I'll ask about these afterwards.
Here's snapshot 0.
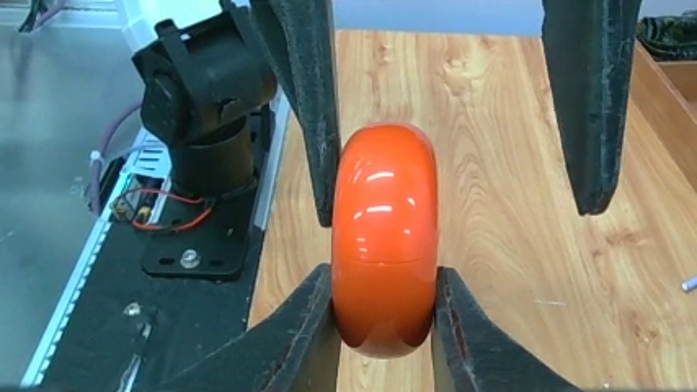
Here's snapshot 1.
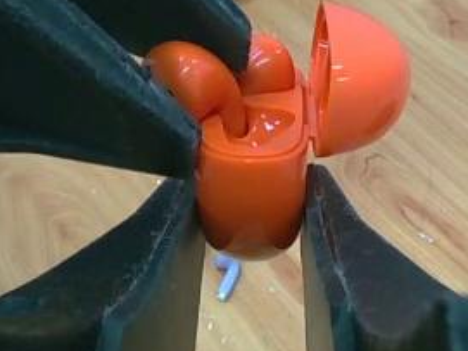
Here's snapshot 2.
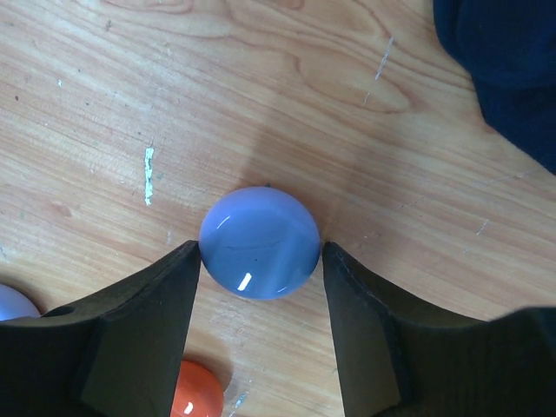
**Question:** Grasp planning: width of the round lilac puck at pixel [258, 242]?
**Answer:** 4.7 centimetres

